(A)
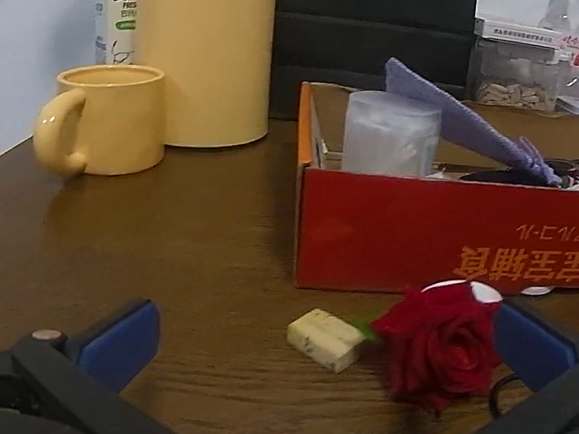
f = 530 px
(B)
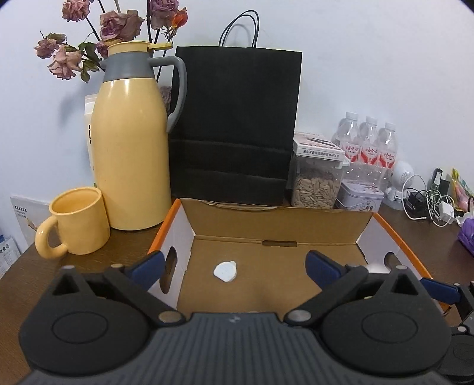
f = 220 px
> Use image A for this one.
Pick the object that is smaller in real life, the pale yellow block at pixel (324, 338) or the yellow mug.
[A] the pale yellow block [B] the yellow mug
[A]
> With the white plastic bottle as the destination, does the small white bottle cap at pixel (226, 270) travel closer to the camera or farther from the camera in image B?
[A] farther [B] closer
[A]
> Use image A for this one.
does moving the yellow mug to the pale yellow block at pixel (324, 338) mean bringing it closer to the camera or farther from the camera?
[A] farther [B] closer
[B]
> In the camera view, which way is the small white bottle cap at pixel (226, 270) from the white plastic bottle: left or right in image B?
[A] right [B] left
[B]
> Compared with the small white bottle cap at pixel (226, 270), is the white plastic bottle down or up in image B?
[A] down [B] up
[B]
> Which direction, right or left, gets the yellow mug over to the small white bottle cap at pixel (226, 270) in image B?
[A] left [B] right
[B]
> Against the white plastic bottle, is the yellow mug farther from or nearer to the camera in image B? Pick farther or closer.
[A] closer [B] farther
[A]
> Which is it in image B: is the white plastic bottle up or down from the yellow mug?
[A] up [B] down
[A]
